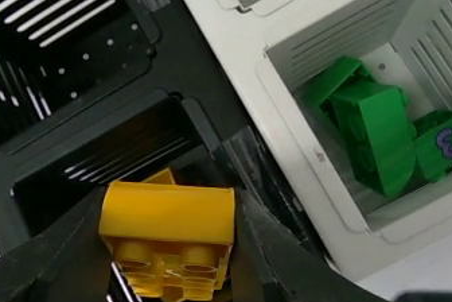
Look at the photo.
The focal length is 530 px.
Q: If I pad the canvas so the black container located at x=76, y=78 ends up centred, which side needs no padding, right or left?
A: Right
Q: If this were one lens of a stereo pair, which would show the larger disparity between left and right images: the yellow lego located at x=166, y=232 or the green lego located at x=377, y=132?
A: The yellow lego
Q: Which direction, right or left, in the image should the green lego located at x=377, y=132 be carried to place it onto the yellow lego located at x=166, y=232?
A: Left
Q: Would a line sliding down from the top of the photo reach the green lego located at x=377, y=132 before the yellow lego located at x=166, y=232?
A: Yes
